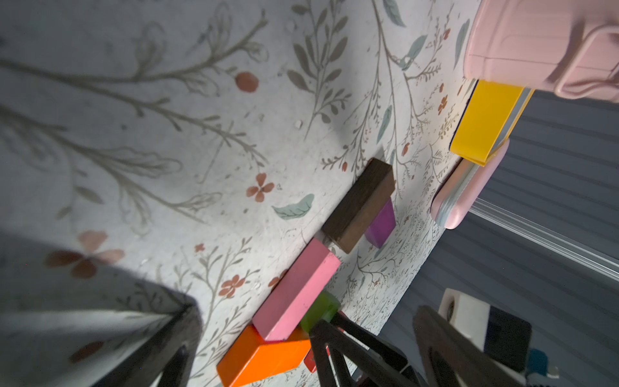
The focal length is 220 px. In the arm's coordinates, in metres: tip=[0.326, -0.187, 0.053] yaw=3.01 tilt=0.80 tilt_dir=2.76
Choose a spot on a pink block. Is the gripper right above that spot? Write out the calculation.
Pink block: at (280, 313)
Where the gripper would land: (261, 264)
Error right in the picture ≈ -0.001 m
Error up in the picture ≈ -0.031 m
Picture right, in the arm's axes = (cos(yaw), sin(yaw)) = (cos(3.01), sin(3.01)) = (-0.991, 0.131)
Picture up, in the arm's axes = (-sin(yaw), cos(yaw)) = (-0.131, -0.991)
Move = error right × picture right + error up × picture up = -0.001 × (-0.991, 0.131) + (-0.031) × (-0.131, -0.991) = (0.005, 0.031) m
New position = tip + move = (0.326, -0.187) + (0.005, 0.031) = (0.331, -0.156) m
Length of the move = √(0.005² + 0.031²) = 0.031 m
Lined up (within 0.02 m)? 0.031 ≥ 0.02, so no
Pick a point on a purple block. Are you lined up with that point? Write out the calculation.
Purple block: at (381, 227)
Where the gripper would land: (261, 264)
Error right in the picture ≈ 0.104 m
Error up in the picture ≈ -0.036 m (measured parallel to the ground, though from here the point appears above the landing spot)
Picture right, in the arm's axes = (cos(yaw), sin(yaw)) = (cos(3.01), sin(3.01)) = (-0.991, 0.131)
Picture up, in the arm's axes = (-sin(yaw), cos(yaw)) = (-0.131, -0.991)
Move = error right × picture right + error up × picture up = 0.104 × (-0.991, 0.131) + (-0.036) × (-0.131, -0.991) = (-0.098, 0.049) m
New position = tip + move = (0.326, -0.187) + (-0.098, 0.049) = (0.228, -0.138) m
Length of the move = √((-0.098)² + 0.049²) = 0.110 m
Lined up (within 0.02 m)? 0.110 ≥ 0.02, so no
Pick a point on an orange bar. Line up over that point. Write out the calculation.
Orange bar: at (254, 360)
Where the gripper would land: (261, 264)
Error right in the picture ≈ -0.023 m
Error up in the picture ≈ -0.050 m
Picture right, in the arm's axes = (cos(yaw), sin(yaw)) = (cos(3.01), sin(3.01)) = (-0.991, 0.131)
Picture up, in the arm's axes = (-sin(yaw), cos(yaw)) = (-0.131, -0.991)
Move = error right × picture right + error up × picture up = -0.023 × (-0.991, 0.131) + (-0.050) × (-0.131, -0.991) = (0.029, 0.047) m
New position = tip + move = (0.326, -0.187) + (0.029, 0.047) = (0.355, -0.140) m
Length of the move = √(0.029² + 0.047²) = 0.055 m
Already lined up (within 0.02 m)? 0.055 ≥ 0.02, so no
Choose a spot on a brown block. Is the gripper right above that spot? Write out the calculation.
Brown block: at (353, 215)
Where the gripper would land: (261, 264)
Error right in the picture ≈ 0.060 m
Error up in the picture ≈ 0.004 m
Picture right, in the arm's axes = (cos(yaw), sin(yaw)) = (cos(3.01), sin(3.01)) = (-0.991, 0.131)
Picture up, in the arm's axes = (-sin(yaw), cos(yaw)) = (-0.131, -0.991)
Move = error right × picture right + error up × picture up = 0.060 × (-0.991, 0.131) + 0.004 × (-0.131, -0.991) = (-0.060, 0.004) m
New position = tip + move = (0.326, -0.187) + (-0.060, 0.004) = (0.266, -0.183) m
Length of the move = √((-0.060)² + 0.004²) = 0.060 m
Lined up (within 0.02 m)? 0.060 ≥ 0.02, so no
